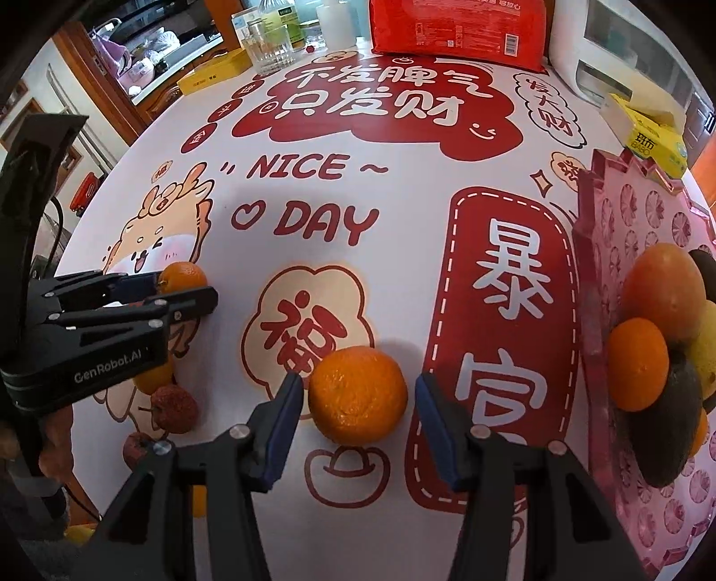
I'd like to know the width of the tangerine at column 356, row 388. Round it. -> 4 centimetres
